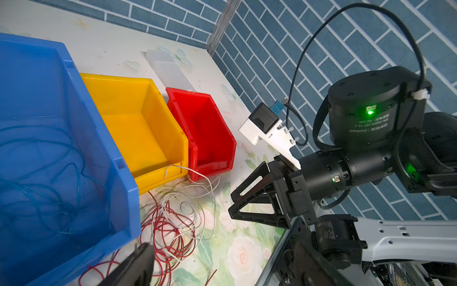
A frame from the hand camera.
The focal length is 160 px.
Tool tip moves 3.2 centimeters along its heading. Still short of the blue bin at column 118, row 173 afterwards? yes
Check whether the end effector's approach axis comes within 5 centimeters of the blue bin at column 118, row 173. no
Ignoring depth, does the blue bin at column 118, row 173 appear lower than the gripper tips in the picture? no
